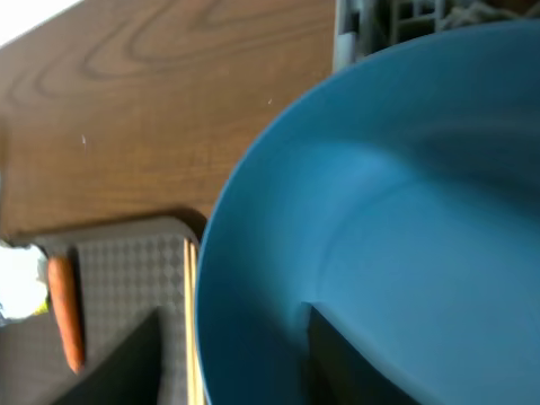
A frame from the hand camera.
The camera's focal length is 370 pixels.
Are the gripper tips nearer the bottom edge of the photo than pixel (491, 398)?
no
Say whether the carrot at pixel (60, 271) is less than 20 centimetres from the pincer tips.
no
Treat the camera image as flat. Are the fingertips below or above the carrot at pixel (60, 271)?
below
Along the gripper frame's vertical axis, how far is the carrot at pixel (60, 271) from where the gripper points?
down by 18.3 centimetres
